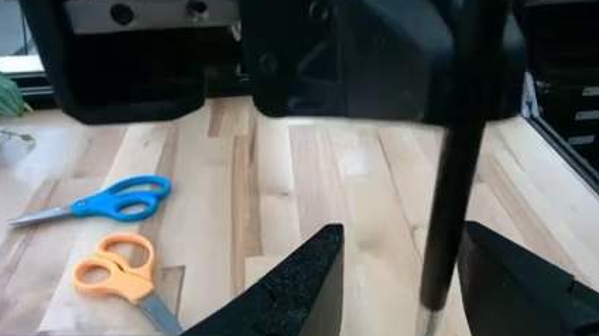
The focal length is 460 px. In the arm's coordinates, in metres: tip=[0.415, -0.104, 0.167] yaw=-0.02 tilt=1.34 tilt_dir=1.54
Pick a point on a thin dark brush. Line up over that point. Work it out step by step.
Thin dark brush: at (459, 134)
Going straight down, the gripper lands at: (402, 240)
Error right in the picture ≈ 0.004 m
Error up in the picture ≈ -0.021 m, ignoring height (the point only appears above the landing spot because of the viewpoint)
Picture right, in the arm's axes = (cos(yaw), sin(yaw)) = (cos(-0.02), sin(-0.02)) = (1.000, -0.020)
Picture up, in the arm's axes = (-sin(yaw), cos(yaw)) = (0.020, 1.000)
Move = error right × picture right + error up × picture up = 0.004 × (1.000, -0.020) + (-0.021) × (0.020, 1.000) = (0.004, -0.021) m
New position = tip + move = (0.415, -0.104) + (0.004, -0.021) = (0.419, -0.125) m
Length of the move = √(0.004² + (-0.021)²) = 0.021 m
Lined up before the move (within 0.02 m)? 0.021 ≥ 0.02, so no
